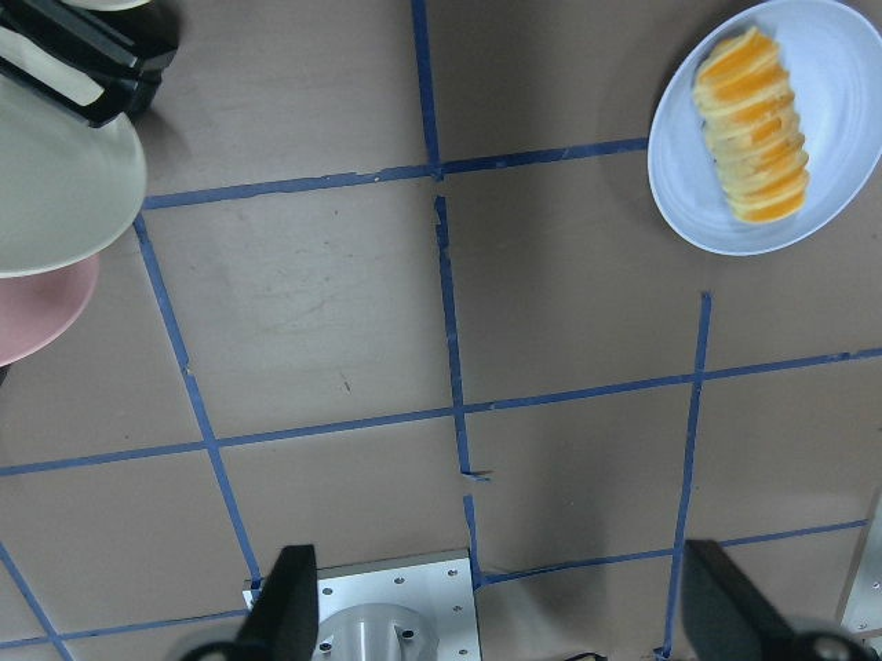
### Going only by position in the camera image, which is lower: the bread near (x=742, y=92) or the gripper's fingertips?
The gripper's fingertips

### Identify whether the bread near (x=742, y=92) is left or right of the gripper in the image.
Right

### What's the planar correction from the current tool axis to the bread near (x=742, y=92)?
20.2 centimeters to the right / 19.7 centimeters up

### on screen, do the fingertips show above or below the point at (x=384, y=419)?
Below

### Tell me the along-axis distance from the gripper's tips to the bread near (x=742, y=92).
~33.1 centimeters

